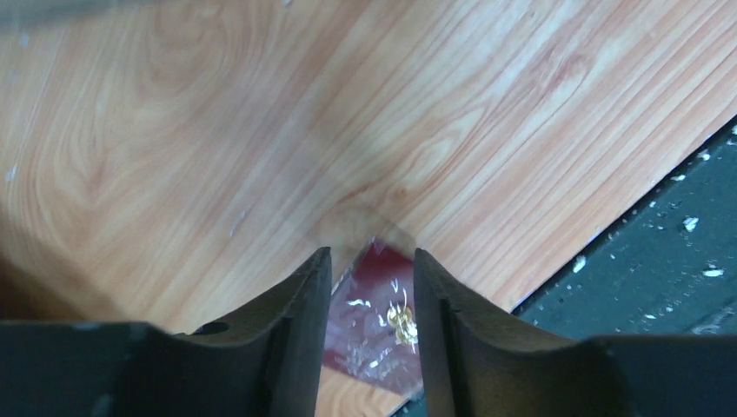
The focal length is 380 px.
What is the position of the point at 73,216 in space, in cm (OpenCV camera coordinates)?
(-12.3, 0.2, 15.2)

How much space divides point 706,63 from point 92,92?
0.211m

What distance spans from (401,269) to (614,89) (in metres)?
0.102

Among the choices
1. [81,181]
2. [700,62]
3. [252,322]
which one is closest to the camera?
[252,322]

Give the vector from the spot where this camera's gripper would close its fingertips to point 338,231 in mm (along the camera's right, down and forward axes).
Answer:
(-13, -10, 3)

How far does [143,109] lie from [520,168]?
0.139 metres

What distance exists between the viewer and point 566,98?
130mm

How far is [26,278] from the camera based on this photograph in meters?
0.164

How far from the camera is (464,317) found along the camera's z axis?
84 millimetres

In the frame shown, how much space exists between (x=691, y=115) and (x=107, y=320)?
0.835 feet

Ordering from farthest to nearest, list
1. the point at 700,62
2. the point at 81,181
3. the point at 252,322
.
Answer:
the point at 81,181 > the point at 700,62 > the point at 252,322

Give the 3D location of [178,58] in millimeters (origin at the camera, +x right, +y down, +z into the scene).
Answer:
(-67, -52, 127)

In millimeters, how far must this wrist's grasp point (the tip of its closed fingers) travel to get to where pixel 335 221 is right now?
20

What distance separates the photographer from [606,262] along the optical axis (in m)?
0.154

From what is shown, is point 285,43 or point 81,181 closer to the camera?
point 285,43

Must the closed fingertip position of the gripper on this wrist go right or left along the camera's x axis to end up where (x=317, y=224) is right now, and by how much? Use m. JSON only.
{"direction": "left", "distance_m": 0.022}

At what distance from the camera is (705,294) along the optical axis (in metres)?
0.157

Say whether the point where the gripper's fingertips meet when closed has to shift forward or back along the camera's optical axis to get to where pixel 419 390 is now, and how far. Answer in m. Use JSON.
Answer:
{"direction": "forward", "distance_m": 0.037}

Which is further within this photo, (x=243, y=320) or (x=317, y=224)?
(x=317, y=224)

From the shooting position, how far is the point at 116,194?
0.483 feet

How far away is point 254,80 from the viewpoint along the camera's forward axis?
5.09 inches

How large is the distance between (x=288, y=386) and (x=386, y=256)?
0.281 feet

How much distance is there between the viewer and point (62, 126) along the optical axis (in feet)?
0.448

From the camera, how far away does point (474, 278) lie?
160 mm

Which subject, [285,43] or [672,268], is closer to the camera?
[285,43]

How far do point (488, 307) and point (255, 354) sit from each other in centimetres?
5.8

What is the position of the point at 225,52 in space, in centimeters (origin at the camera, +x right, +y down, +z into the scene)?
(-5.1, -5.4, 12.6)
